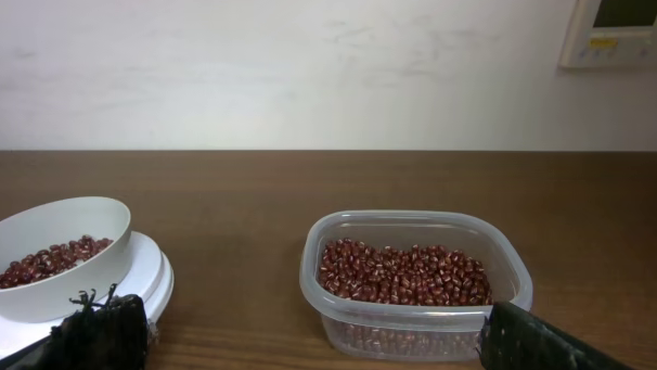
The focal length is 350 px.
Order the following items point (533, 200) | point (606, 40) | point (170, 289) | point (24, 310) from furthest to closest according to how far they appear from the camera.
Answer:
point (606, 40) → point (533, 200) → point (170, 289) → point (24, 310)

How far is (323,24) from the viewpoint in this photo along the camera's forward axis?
21.13 inches

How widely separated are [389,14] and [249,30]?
21.5cm

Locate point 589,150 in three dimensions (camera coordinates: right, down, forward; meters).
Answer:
(0.451, -0.060, 0.615)

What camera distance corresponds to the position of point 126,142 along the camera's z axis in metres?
0.646

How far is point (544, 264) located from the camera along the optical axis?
0.366 m

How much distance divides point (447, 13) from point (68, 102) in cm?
65.4

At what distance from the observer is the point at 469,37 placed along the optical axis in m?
0.536

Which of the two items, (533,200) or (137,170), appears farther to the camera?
(137,170)

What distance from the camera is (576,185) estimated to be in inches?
20.11

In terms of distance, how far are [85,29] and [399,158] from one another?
0.554 m

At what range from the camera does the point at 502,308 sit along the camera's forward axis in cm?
8.7

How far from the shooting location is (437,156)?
604 millimetres

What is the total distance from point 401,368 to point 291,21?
487 millimetres

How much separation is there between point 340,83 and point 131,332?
537 millimetres

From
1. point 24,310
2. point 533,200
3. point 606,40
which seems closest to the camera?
point 24,310

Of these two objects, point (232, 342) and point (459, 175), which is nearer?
point (232, 342)

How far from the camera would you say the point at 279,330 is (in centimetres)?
29.7

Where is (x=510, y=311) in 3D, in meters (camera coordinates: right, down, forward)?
(0.043, 0.030, 0.084)

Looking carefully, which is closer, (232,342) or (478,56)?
(232,342)

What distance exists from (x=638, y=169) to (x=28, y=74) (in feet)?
3.318

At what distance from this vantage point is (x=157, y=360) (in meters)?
0.272

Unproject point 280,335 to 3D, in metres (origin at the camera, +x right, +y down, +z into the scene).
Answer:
(-0.040, 0.126, 0.291)
